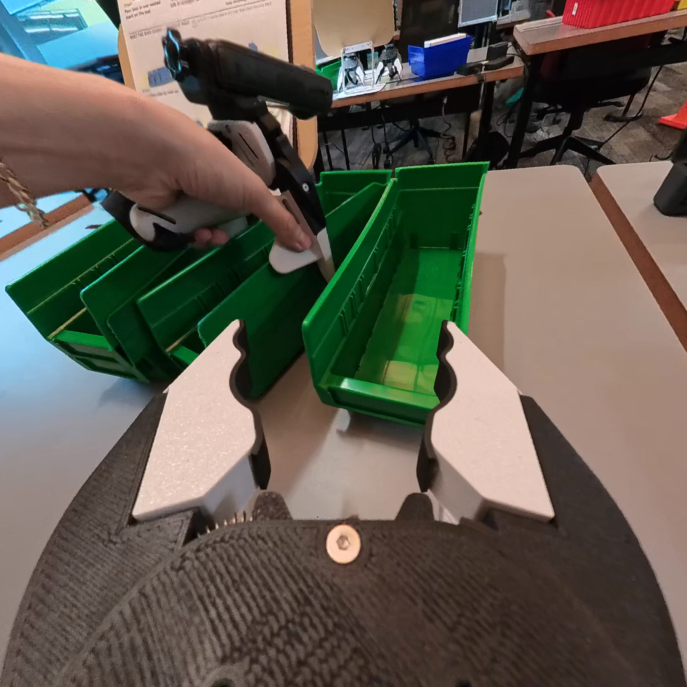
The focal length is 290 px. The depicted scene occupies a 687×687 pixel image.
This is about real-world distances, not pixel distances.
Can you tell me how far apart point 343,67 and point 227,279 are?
1.728m

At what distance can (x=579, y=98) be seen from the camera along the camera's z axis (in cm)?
155.5

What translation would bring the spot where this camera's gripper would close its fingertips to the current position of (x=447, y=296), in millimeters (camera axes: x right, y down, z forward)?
(120, -40, 182)

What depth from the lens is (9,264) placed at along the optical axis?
64.4 centimetres

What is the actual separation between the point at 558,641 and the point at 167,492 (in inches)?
2.79

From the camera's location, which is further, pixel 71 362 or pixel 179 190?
pixel 71 362

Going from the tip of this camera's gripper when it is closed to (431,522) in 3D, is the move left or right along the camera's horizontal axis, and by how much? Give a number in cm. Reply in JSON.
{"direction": "right", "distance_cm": 1.6}

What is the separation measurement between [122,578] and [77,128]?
19.9 cm

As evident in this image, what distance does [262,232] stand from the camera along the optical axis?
320 millimetres

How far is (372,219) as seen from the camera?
279 mm

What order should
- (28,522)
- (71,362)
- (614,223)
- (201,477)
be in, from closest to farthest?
(201,477) < (28,522) < (71,362) < (614,223)

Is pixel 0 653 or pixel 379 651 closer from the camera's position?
pixel 379 651

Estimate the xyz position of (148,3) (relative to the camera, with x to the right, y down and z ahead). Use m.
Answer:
(-0.284, -0.496, 0.421)

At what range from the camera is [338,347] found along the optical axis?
244 millimetres

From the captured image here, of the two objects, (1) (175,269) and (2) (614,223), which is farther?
(2) (614,223)

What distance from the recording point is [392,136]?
9.436 feet

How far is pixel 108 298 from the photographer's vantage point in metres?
0.243

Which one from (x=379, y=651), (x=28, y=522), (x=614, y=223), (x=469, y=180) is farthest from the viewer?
(x=614, y=223)

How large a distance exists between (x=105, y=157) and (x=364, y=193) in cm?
23.7

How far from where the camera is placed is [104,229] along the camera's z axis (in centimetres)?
31.8

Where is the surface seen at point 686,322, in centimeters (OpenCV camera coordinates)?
(31.8, -2.0, 26.7)

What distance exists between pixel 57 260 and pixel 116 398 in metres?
0.150

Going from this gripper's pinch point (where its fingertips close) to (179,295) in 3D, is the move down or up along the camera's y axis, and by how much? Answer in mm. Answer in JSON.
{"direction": "up", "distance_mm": 29}

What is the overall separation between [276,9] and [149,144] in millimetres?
386

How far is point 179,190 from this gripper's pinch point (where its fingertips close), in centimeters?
14.7

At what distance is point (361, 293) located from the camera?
27.5 cm

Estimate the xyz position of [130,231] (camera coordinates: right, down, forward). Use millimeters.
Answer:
(-149, -78, 201)
